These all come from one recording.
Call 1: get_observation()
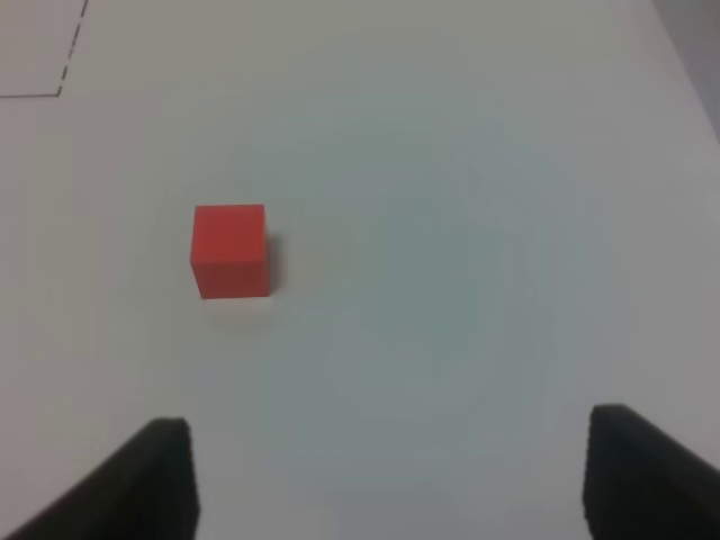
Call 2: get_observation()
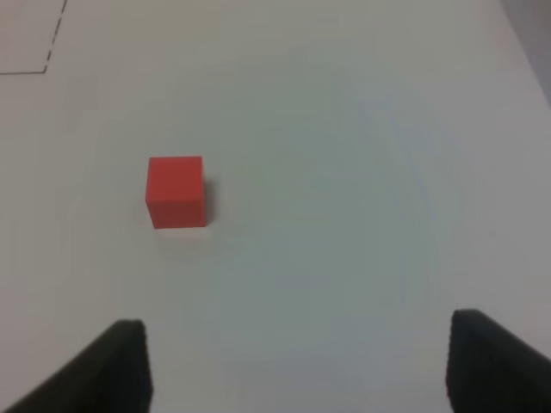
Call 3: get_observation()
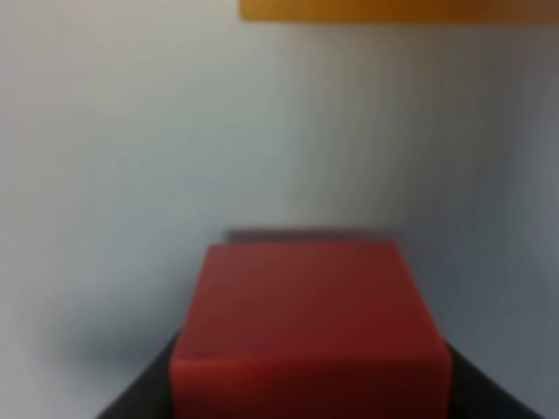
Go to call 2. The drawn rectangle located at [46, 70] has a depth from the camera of 20.4 in.
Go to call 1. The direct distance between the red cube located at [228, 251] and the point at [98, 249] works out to 4.0 in.
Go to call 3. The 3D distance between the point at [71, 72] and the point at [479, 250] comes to 4.1 in.
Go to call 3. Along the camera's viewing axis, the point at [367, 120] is 4.6 in out.
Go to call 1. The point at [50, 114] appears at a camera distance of 19.8 in.
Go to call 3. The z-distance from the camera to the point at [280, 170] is 4.8 in.
